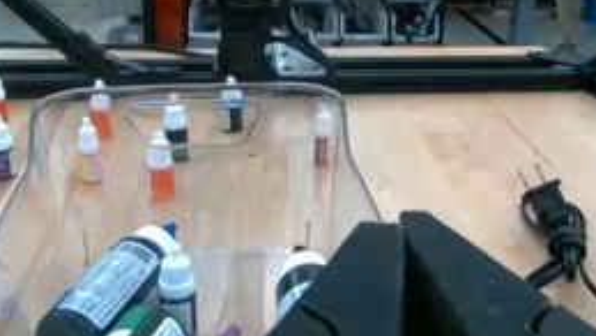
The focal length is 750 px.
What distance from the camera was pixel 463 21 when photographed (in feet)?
11.025

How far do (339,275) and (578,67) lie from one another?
73.9cm

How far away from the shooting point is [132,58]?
2.643 feet

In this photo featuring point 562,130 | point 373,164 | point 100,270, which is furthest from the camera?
point 562,130

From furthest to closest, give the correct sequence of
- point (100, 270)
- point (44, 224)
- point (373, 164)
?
point (373, 164) > point (44, 224) > point (100, 270)

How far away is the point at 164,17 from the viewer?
2535 mm

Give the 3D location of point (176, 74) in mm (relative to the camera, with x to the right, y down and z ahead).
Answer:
(-119, -92, 732)

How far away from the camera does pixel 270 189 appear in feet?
1.767

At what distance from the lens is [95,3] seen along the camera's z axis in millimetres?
2703

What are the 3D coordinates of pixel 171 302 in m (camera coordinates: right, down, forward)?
(-0.060, 0.064, 0.363)

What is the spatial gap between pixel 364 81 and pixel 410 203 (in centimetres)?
24.6

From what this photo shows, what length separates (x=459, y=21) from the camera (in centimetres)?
338.7

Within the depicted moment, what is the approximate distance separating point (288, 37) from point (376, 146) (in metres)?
0.196

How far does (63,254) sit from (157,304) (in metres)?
0.115

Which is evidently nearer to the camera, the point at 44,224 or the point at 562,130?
the point at 44,224

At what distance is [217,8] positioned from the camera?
2.388 feet

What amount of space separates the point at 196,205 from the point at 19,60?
35.3 centimetres

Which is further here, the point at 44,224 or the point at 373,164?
the point at 373,164

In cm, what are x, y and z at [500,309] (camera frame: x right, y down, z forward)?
(2.0, 1.4, 7.4)

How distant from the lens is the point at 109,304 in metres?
0.352

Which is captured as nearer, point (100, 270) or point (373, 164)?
point (100, 270)

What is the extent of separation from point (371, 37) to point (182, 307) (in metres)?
2.018

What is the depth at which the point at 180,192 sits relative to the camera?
0.533 meters
